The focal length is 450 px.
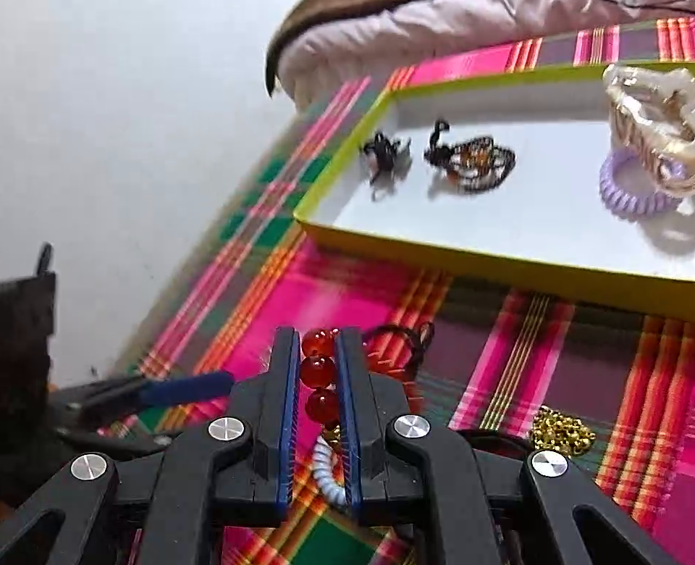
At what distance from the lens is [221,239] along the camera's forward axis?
440mm

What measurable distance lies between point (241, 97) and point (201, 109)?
0.572 feet

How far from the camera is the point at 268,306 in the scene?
0.333 meters

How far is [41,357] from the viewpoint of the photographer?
0.196m

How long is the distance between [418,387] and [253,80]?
5.186 ft

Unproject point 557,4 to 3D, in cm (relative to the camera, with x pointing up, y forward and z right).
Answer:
(37.0, 47.8, 30.3)

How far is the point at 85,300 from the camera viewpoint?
1250 millimetres

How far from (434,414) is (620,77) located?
0.207 m

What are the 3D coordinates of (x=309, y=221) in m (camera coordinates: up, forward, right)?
(0.042, 0.305, -0.026)

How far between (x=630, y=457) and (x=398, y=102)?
0.322 metres

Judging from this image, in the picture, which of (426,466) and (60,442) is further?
(60,442)

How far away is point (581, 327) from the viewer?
189 millimetres

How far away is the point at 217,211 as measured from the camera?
5.010 feet

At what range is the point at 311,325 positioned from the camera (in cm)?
29.4

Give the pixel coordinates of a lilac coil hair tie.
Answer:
(635, 185)

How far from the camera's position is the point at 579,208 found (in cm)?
22.1

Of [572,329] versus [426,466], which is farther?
[572,329]

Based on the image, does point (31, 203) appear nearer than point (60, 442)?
No
